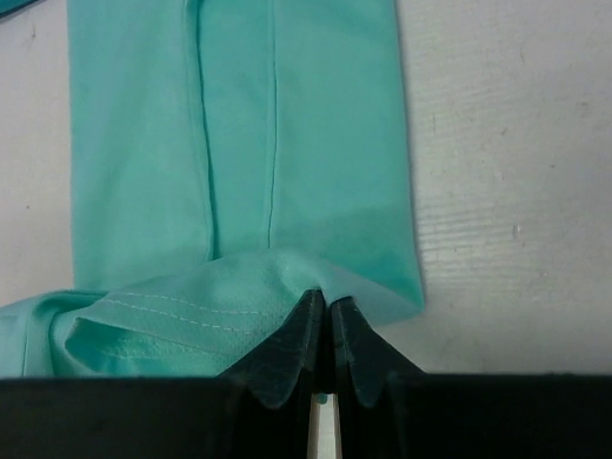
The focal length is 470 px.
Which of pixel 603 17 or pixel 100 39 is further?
pixel 100 39

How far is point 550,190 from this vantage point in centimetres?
21.3

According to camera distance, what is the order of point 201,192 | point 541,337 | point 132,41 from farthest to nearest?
point 132,41
point 201,192
point 541,337

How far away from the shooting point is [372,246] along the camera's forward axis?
241 millimetres

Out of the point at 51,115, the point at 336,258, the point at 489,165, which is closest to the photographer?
the point at 489,165

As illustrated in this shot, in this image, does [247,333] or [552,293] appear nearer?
[247,333]

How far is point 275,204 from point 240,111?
0.221ft

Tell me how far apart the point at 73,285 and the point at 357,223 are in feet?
0.700

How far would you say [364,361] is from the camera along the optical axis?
8.5 centimetres

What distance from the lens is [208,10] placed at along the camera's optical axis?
1.022 feet

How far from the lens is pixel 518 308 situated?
0.212 m

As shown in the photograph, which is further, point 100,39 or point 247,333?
point 100,39

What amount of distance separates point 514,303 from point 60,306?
205 mm

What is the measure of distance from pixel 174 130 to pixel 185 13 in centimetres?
8.2

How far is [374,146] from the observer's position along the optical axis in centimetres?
24.9

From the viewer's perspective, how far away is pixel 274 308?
6.37 inches

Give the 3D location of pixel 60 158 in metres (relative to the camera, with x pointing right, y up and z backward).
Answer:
(-0.185, 0.054, -0.358)

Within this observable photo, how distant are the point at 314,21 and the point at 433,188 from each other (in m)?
0.125

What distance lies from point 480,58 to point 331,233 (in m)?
0.119

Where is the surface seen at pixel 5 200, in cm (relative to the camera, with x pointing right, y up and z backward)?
(-24.0, 2.3, -37.9)

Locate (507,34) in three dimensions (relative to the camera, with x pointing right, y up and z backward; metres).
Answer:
(0.103, 0.099, -0.231)

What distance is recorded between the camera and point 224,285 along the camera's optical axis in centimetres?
17.9

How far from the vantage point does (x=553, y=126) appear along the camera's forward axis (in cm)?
21.6
